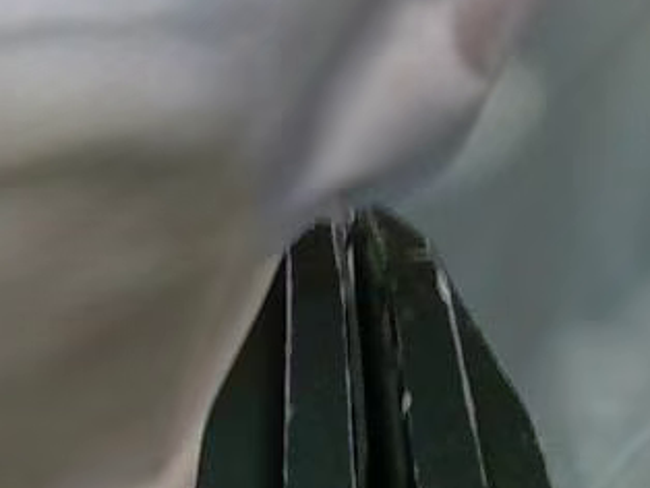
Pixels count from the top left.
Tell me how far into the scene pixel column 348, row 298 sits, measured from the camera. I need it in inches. From where the picture was taken, pixel column 348, row 298 is about 3.3 inches away.
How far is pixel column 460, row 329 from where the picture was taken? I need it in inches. Measured from the camera, pixel column 460, row 329 is 3.3 inches away.
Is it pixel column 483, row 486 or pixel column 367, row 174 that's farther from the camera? Between pixel column 483, row 486 and pixel column 367, row 174, the one lying at greater depth is pixel column 367, row 174.
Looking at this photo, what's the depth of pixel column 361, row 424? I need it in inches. Measured from the camera, pixel column 361, row 424 is 2.9 inches away.
